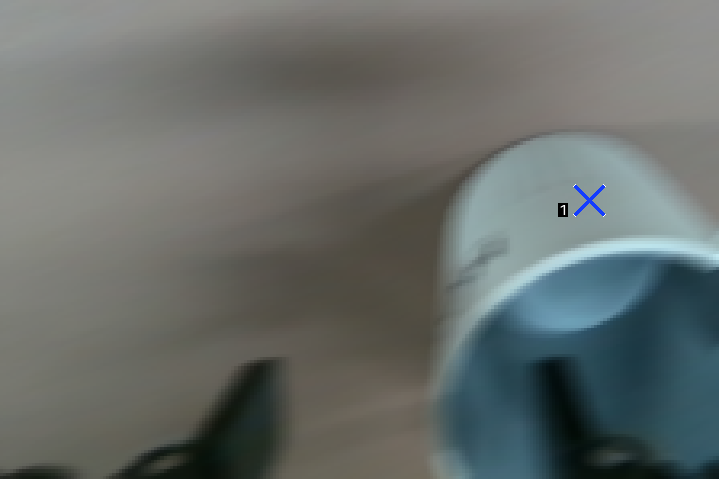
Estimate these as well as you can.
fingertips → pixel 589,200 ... 6 cm
